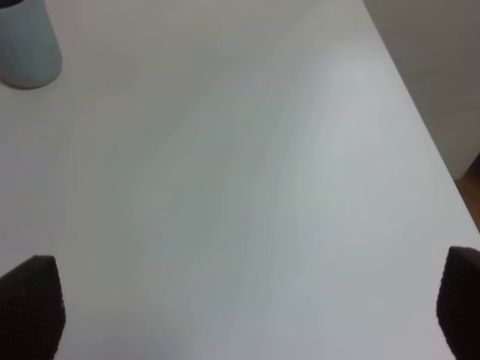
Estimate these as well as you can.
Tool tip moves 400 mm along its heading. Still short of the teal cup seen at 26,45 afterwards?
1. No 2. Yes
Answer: 1.
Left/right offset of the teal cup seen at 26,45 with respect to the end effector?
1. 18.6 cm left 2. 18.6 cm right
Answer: 1.
